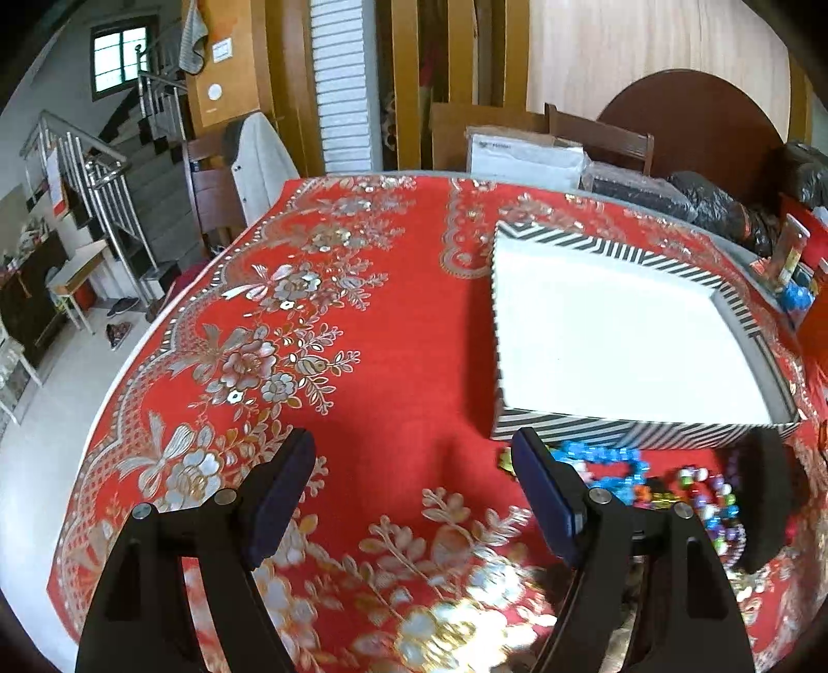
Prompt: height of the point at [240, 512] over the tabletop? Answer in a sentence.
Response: Its height is 9.6cm.

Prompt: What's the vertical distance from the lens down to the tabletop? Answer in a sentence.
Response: It's 17.0cm up.

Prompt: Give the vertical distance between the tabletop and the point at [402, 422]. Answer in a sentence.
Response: Its height is 0.0cm.

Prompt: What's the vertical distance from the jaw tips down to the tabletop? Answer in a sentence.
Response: I'd estimate 5.1cm.

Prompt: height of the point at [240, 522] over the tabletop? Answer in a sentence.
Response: It's 9.7cm up.

